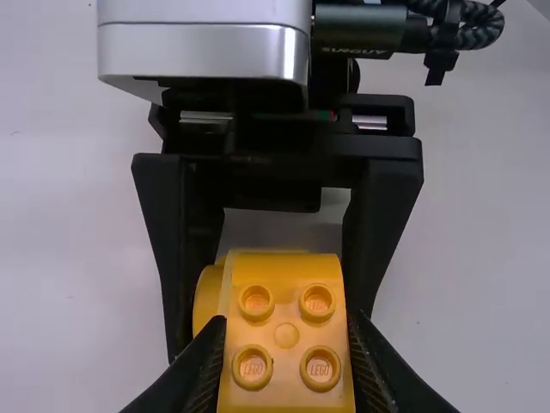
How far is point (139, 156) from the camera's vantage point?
4.77 inches

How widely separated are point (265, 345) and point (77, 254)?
0.148 m

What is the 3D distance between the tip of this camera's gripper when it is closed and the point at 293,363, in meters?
0.014

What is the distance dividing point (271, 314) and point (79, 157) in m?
0.201

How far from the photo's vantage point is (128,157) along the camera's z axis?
8.82 inches

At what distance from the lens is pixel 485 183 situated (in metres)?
0.201

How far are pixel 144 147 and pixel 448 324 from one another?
209 millimetres

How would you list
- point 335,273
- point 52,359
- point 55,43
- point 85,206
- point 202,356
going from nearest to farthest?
point 202,356
point 335,273
point 52,359
point 85,206
point 55,43

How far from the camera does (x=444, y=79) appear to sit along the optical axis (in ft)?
0.898

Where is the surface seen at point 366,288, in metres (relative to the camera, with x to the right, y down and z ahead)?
(0.029, 0.028, 0.117)

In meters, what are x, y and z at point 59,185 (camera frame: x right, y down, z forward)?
(-0.140, -0.015, 0.209)

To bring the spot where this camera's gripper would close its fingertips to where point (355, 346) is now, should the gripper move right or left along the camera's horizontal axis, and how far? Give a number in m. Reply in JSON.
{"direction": "right", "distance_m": 0.017}

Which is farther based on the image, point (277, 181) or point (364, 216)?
point (277, 181)

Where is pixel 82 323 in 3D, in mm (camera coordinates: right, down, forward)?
(-92, 52, 153)

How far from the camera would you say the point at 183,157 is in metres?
0.121

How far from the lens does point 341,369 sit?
0.266ft

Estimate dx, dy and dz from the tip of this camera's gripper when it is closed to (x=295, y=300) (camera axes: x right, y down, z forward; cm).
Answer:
(0.3, -1.0, -0.4)

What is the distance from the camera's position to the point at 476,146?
0.729ft

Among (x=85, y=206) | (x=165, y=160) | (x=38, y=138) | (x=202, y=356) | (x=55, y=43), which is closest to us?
(x=202, y=356)

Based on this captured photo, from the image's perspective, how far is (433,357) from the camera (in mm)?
140

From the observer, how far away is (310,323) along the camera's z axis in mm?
87

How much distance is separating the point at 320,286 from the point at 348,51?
0.214 feet

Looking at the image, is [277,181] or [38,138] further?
[38,138]

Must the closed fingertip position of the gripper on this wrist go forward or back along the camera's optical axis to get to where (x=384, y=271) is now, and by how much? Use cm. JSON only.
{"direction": "forward", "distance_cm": 2.2}

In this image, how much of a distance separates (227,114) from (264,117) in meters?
0.013

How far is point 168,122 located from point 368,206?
3.16 inches

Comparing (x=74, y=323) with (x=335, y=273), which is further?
(x=74, y=323)
